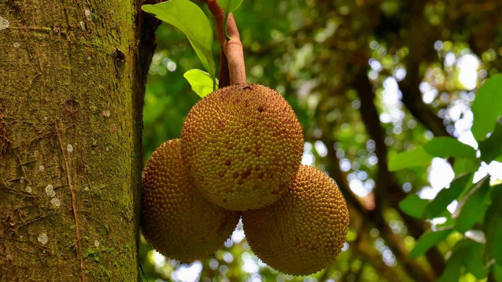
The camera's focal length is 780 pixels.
width across the jackfruit near [242, 146] = 17.9 centimetres.
